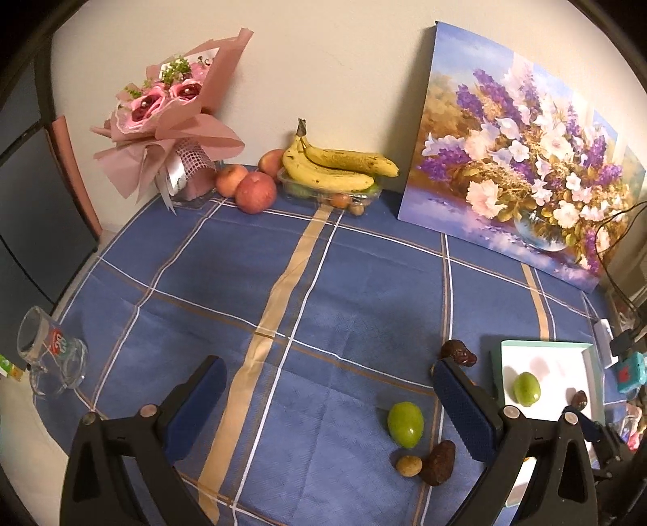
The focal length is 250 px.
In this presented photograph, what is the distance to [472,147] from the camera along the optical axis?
30.7 cm

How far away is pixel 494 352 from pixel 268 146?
1.819ft

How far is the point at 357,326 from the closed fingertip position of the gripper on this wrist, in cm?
17.1

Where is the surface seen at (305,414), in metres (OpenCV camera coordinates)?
(-0.022, 0.135, 0.232)

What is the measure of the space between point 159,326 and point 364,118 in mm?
477

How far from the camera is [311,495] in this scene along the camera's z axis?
0.588ft

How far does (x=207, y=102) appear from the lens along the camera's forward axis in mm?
281

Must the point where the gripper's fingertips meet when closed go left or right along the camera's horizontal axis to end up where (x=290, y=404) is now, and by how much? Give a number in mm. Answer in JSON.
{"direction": "left", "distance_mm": 38}

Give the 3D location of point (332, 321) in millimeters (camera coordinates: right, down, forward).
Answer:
(7, 45, 299)

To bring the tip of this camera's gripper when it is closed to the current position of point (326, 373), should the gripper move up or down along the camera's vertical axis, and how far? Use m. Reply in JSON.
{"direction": "down", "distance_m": 0.064}

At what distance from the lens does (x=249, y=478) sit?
183 mm

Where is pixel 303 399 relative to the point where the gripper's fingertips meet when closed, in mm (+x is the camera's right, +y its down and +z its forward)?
(-25, 87, 110)

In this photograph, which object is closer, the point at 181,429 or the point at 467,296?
the point at 181,429

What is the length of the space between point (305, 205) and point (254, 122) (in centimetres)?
22.8

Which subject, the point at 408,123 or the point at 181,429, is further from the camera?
the point at 408,123

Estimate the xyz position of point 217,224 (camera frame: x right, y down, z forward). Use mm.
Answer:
(-190, -104, 393)

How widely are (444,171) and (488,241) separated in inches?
6.34

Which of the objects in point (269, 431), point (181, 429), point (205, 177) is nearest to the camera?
point (181, 429)

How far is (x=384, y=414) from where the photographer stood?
0.236 meters

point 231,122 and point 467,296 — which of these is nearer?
point 467,296

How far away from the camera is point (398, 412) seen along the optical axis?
0.215 metres

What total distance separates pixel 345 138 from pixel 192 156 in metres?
0.280

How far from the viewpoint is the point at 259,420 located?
223 mm

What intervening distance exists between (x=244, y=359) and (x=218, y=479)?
14.3 centimetres

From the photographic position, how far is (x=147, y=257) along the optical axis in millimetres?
340

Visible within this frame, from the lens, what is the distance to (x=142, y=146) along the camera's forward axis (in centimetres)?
26.3

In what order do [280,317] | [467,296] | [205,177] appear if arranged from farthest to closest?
1. [205,177]
2. [467,296]
3. [280,317]
